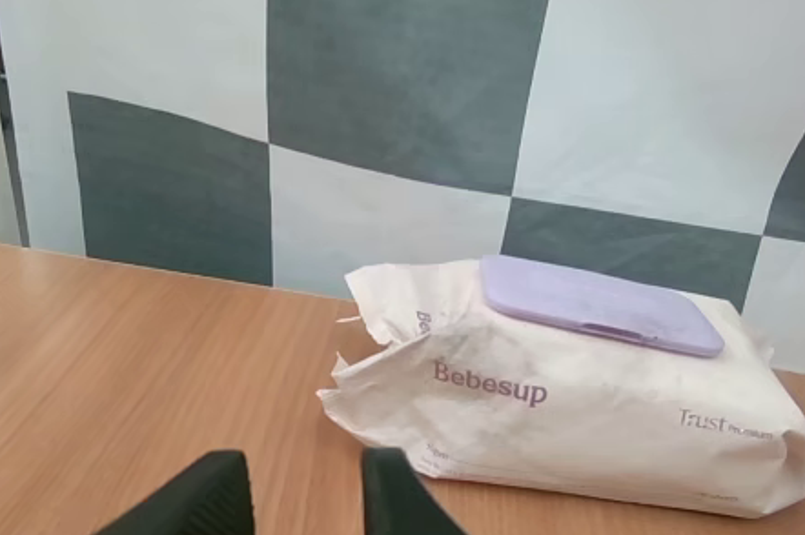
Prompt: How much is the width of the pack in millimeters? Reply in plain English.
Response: The real width of the pack is roughly 105 mm.

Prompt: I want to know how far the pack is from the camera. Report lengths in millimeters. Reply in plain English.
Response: Along the camera's viewing axis, the pack is 294 mm out.

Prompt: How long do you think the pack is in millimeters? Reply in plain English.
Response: Physically, the pack is about 181 mm in length.

